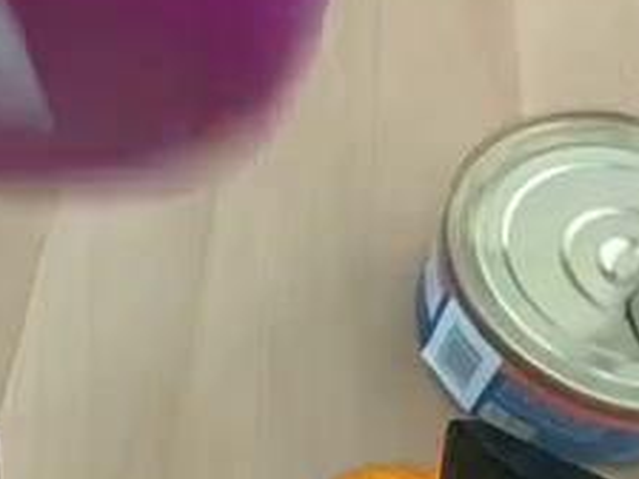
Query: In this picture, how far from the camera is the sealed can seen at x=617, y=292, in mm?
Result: Approx. 241 mm.
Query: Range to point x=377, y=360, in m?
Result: Approx. 0.27 m.
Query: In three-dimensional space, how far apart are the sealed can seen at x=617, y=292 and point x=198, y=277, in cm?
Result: Approx. 11 cm.
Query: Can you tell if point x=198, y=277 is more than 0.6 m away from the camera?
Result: No.
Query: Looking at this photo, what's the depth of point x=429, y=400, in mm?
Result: Approx. 261 mm.
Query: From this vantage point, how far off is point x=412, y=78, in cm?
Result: Approx. 33 cm.
